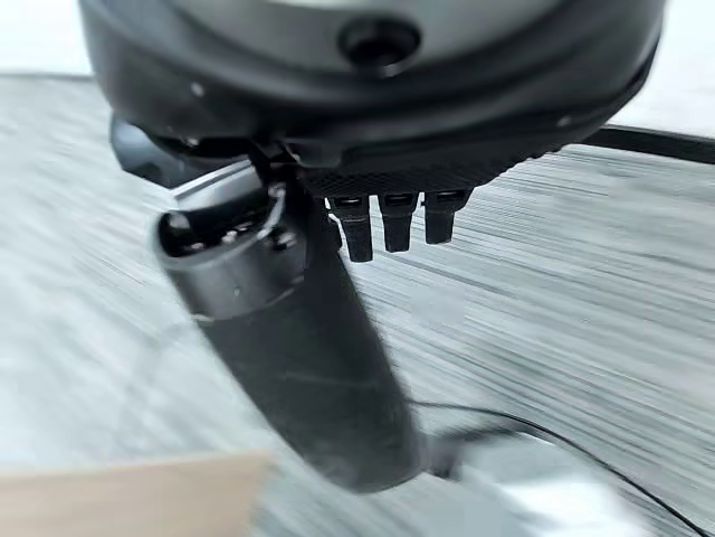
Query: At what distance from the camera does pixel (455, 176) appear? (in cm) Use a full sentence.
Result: Pixel (455, 176) lies at roughly 6.6cm from the camera.
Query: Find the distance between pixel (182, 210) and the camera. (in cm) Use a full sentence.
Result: The z-distance from the camera to pixel (182, 210) is 6.4cm.
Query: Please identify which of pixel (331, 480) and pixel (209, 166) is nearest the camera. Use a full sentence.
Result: Measured from the camera, the closer of pixel (331, 480) and pixel (209, 166) is pixel (209, 166).
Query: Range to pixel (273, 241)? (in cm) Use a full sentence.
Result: Pixel (273, 241) lies at roughly 6.5cm from the camera.
